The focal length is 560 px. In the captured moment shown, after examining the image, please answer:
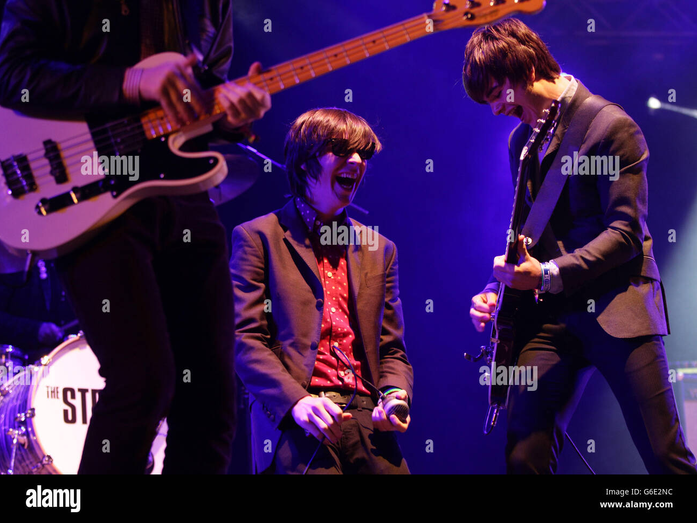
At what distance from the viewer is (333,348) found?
224cm

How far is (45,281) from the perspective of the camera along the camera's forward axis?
3921mm

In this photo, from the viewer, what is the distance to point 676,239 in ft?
15.3

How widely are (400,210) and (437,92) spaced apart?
88cm

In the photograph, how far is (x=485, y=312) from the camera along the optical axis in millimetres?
2454

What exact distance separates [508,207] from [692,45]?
6.56ft

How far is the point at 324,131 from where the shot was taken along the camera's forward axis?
2.56 m

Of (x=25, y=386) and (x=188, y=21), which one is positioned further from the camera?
(x=25, y=386)

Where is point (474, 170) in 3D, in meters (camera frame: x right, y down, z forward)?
(0.94, -0.68, 4.23)

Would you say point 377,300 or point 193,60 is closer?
point 193,60

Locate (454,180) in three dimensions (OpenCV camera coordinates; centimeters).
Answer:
(79, -60, 419)

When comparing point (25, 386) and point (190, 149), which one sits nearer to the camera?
point (190, 149)

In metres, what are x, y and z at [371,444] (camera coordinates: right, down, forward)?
(0.09, 0.72, 2.21)

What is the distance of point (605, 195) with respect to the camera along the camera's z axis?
2.18 meters

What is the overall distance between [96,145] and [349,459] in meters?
1.44

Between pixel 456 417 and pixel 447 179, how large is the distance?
1779 mm

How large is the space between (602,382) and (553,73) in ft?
9.46

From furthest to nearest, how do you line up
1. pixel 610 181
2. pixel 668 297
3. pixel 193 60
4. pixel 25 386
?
pixel 668 297 → pixel 25 386 → pixel 610 181 → pixel 193 60

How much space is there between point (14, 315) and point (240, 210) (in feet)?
5.50

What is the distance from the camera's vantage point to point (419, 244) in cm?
414

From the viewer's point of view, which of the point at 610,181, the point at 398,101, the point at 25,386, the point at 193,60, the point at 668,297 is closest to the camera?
the point at 193,60

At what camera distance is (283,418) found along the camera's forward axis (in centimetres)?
214

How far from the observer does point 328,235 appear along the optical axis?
101 inches
